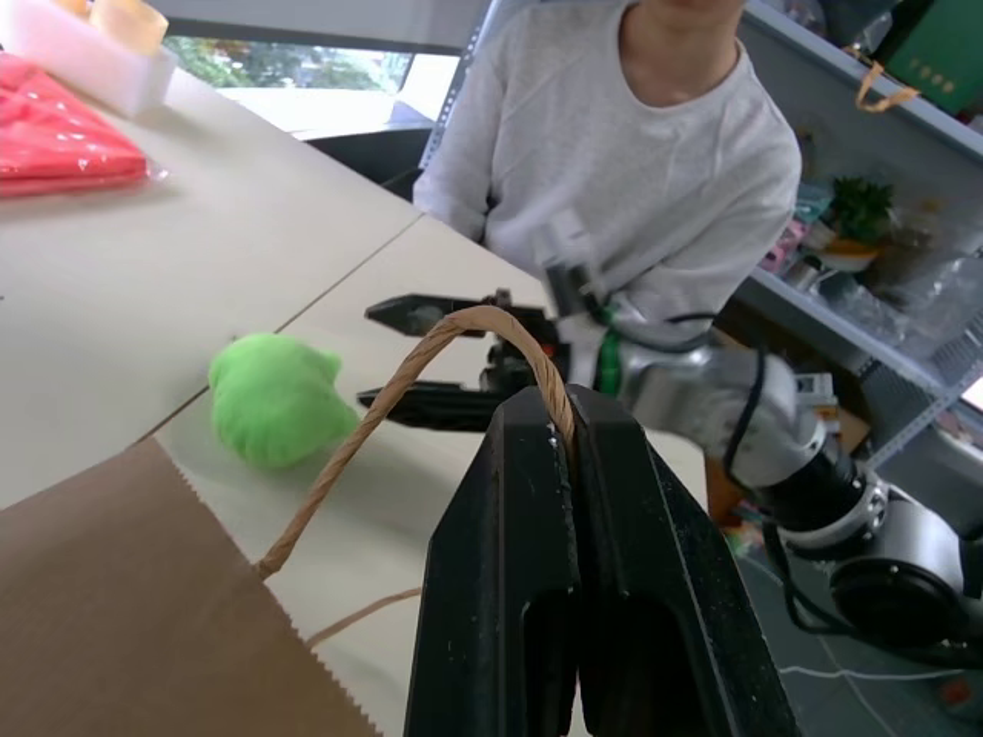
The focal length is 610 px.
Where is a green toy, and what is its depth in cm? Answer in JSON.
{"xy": [278, 407], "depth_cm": 33.4}
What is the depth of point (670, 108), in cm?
70.2
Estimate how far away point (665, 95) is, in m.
0.713
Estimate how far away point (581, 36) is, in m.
0.730
